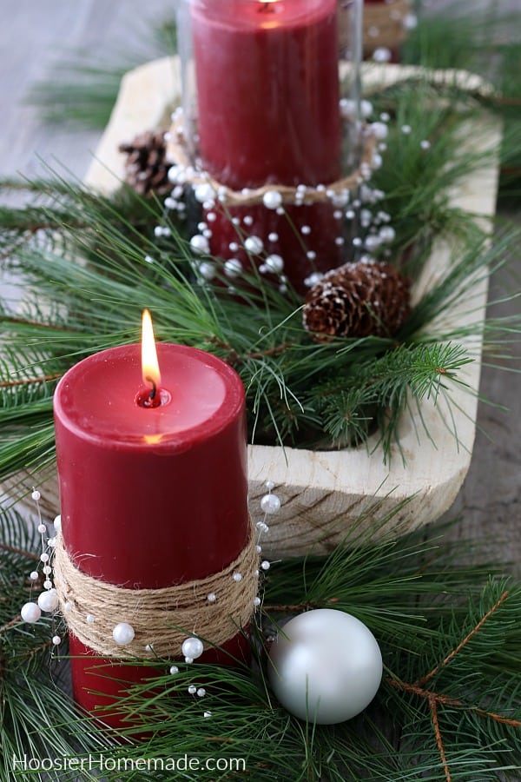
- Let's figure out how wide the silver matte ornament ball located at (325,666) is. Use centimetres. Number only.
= 4.7
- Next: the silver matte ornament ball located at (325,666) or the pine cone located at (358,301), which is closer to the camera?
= silver matte ornament ball
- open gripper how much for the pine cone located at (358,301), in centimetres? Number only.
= 3.7
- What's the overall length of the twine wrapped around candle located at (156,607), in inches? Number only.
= 3.1
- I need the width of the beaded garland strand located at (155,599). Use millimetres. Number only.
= 92
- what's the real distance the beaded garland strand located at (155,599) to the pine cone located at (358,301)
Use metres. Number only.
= 0.215
